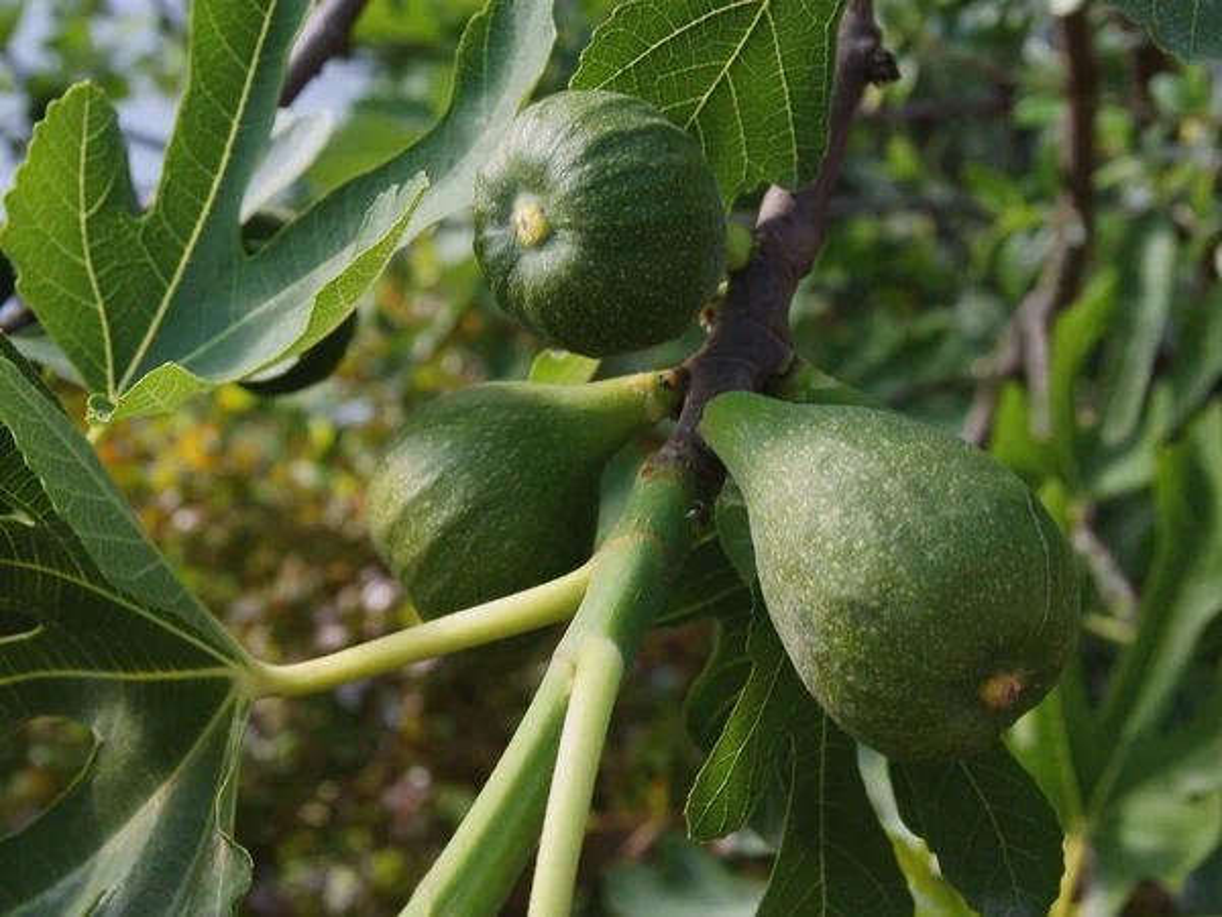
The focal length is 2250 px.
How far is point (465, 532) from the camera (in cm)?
40.3
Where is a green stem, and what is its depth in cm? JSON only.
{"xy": [428, 640], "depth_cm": 36.2}
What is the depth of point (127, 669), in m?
0.406
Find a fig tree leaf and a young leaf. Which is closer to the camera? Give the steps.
Fig tree leaf: pixel (748, 740), depth ≈ 36.7 cm
Young leaf: pixel (1137, 329), depth ≈ 77.0 cm
Comparison: 36.7 < 77.0
Closer: fig tree leaf
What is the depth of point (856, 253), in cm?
94.9
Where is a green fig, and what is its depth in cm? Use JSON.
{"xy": [901, 571], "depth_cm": 33.9}
